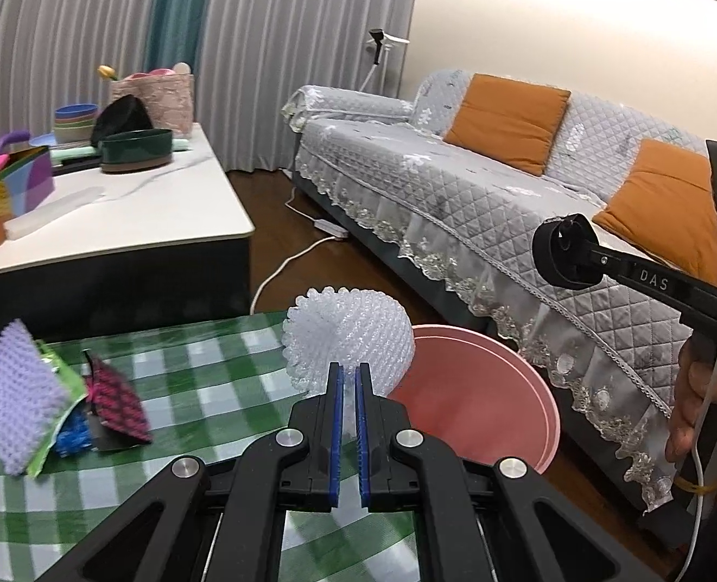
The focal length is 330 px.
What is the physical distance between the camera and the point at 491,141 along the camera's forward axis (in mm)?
1198

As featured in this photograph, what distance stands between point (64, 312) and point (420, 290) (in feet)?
2.751

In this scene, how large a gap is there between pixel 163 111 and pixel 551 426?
938 millimetres

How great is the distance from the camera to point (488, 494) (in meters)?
0.063

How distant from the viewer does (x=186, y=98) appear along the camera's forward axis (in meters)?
0.633

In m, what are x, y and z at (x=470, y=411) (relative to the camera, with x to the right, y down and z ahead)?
(0.174, 0.187, 0.476)

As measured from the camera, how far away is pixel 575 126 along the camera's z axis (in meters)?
0.997

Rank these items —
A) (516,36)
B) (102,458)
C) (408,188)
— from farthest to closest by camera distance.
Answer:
(516,36)
(408,188)
(102,458)

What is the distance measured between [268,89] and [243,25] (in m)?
0.486

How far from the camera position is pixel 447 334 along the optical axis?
44.9cm

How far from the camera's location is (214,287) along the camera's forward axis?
307 mm

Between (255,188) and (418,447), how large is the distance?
1899 millimetres

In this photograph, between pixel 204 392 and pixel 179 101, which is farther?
pixel 179 101

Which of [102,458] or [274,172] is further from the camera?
[274,172]

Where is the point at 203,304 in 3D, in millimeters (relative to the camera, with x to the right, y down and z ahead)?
(-155, 14, 310)

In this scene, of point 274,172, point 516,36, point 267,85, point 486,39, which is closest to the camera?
point 516,36

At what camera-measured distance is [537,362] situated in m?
0.608

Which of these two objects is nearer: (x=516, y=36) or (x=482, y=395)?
(x=482, y=395)

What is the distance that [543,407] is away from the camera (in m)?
0.356

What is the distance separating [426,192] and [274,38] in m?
1.669

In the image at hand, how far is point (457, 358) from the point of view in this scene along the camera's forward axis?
45.7 cm

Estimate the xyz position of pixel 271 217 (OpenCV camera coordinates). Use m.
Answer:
(-0.387, -0.326, 1.427)

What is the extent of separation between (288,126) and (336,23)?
0.812 meters
